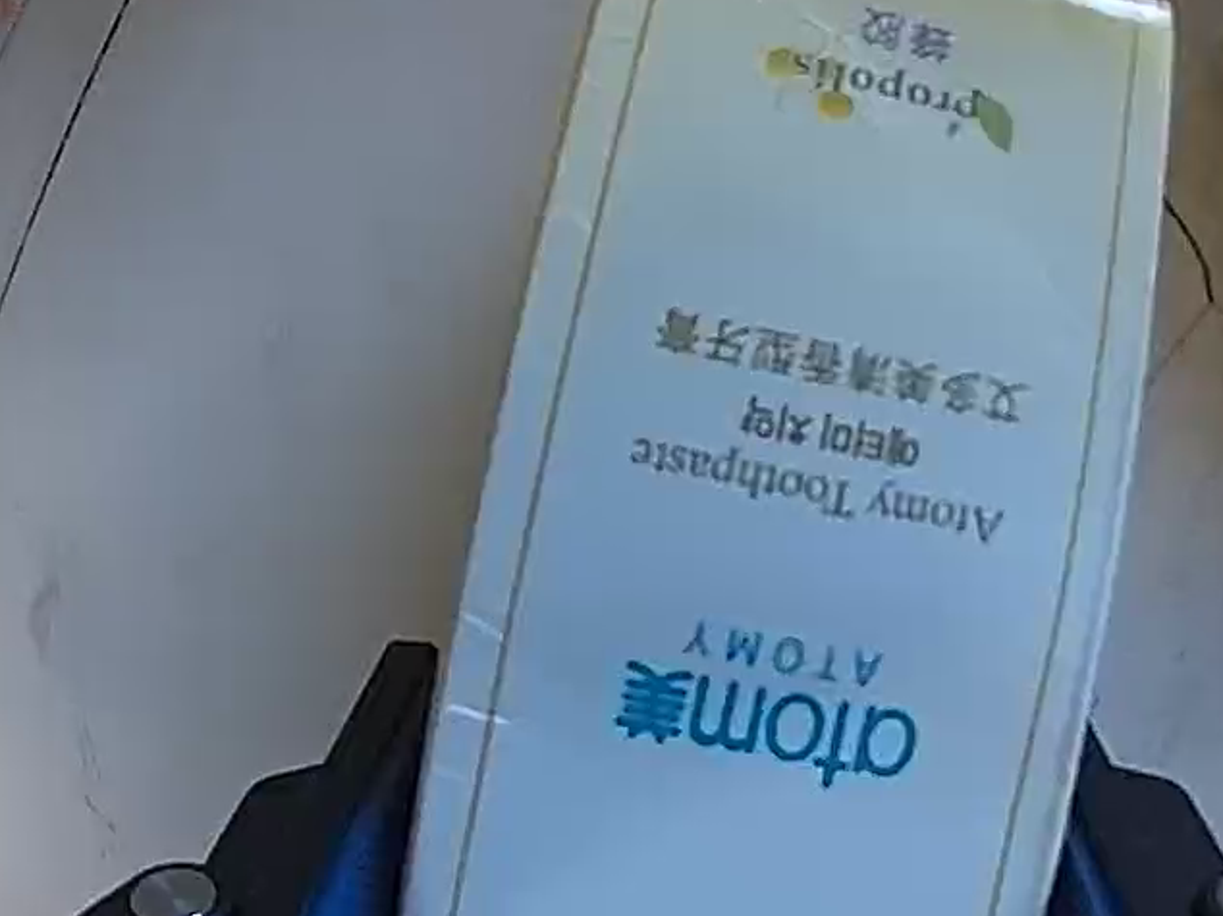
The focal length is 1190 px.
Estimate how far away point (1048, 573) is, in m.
0.095
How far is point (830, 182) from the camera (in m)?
0.100
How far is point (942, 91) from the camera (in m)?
0.102
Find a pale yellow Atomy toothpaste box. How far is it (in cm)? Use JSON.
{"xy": [818, 523], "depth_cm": 9.5}
